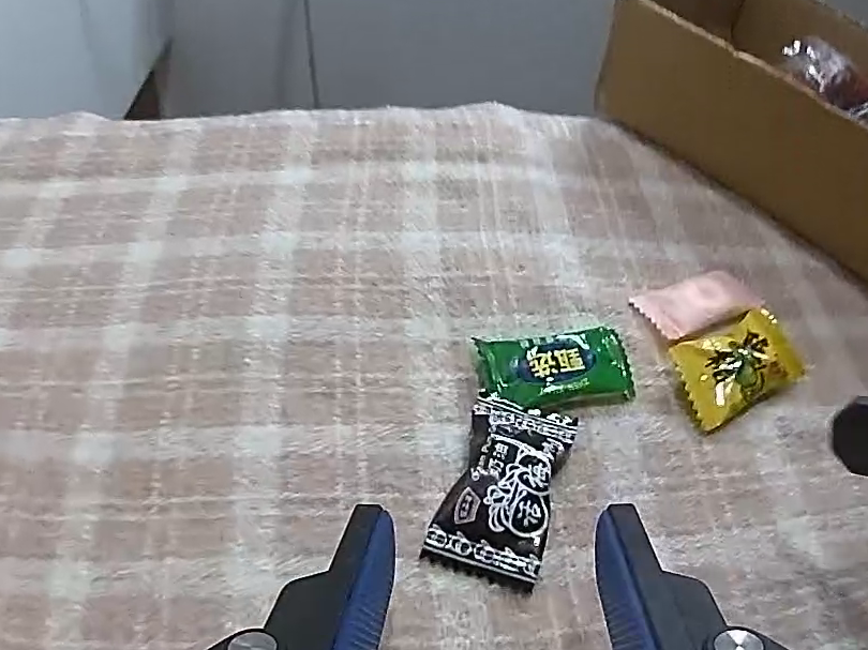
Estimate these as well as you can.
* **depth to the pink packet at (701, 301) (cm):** 21.6
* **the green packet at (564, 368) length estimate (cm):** 4.5
